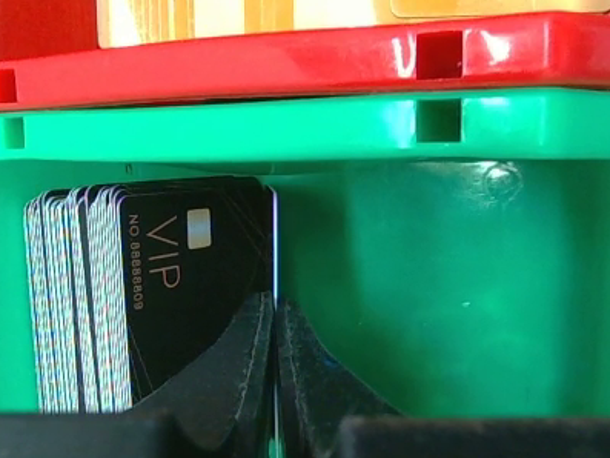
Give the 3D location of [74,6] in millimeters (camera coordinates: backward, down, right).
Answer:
(-175, -65, -68)

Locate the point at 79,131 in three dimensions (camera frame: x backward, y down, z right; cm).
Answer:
(-11.9, -2.0, -4.5)

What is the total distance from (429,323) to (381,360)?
19mm

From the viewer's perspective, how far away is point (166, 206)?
15.9 centimetres

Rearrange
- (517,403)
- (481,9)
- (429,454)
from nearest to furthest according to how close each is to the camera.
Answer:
(429,454) < (481,9) < (517,403)

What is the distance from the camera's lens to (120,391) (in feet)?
0.51

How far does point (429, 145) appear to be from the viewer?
0.10m

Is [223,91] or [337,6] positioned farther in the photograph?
[337,6]

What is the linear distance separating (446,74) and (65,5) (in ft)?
0.42

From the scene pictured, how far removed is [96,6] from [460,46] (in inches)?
5.26

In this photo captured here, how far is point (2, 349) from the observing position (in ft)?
0.50

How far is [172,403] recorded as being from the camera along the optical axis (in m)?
0.08

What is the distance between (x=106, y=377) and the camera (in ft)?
0.51

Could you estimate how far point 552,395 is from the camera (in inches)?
6.56

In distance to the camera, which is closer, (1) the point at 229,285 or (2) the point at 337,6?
(2) the point at 337,6

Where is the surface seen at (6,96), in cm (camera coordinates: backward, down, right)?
(-12.5, -2.8, -6.3)

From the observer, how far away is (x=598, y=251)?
153 millimetres

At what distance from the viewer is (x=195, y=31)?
17.0 centimetres

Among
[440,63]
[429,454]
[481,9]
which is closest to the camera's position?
[429,454]

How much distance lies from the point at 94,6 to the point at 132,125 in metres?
0.09

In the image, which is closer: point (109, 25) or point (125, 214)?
point (125, 214)

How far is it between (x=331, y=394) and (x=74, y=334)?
9.7 cm

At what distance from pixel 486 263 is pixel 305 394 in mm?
99
